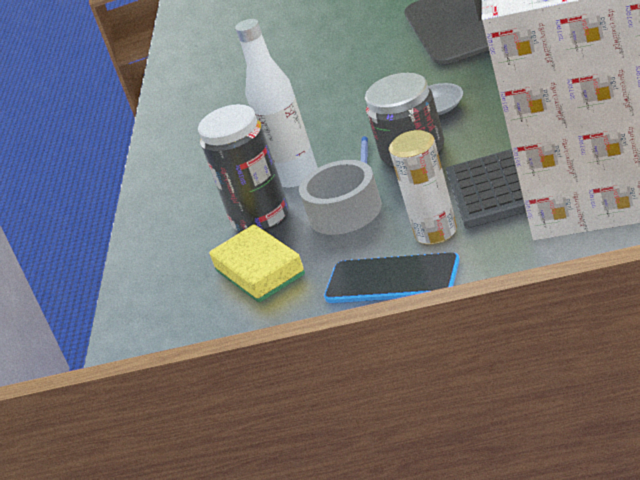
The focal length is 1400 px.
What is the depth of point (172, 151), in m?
2.051
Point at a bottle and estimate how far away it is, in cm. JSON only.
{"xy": [275, 108], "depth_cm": 181.2}
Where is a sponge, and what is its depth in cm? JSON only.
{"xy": [257, 263], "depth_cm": 169.7}
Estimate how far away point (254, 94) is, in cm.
180.7
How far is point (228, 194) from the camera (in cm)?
177.9
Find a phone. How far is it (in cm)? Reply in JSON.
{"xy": [390, 277], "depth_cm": 163.9}
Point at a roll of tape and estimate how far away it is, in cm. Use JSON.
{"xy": [345, 207], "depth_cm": 173.4}
